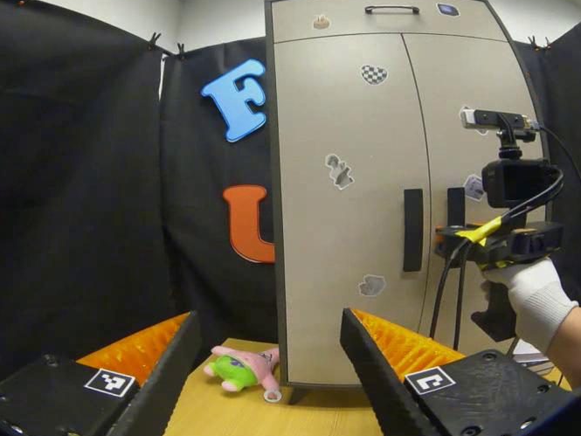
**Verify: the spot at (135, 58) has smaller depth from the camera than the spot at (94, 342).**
no

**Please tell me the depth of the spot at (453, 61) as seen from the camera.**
47.6 cm

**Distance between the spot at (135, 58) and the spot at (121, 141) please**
45.1 cm

